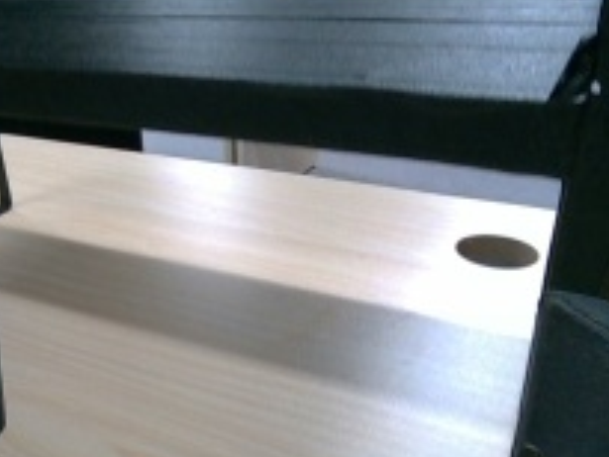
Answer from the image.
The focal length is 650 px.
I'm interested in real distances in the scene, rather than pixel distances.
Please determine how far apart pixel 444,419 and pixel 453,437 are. 1.1 centimetres
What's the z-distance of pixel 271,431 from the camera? 26.9 centimetres
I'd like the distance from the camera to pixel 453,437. 27.3 centimetres
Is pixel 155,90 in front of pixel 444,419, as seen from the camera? yep
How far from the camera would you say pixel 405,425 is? 27.8 centimetres
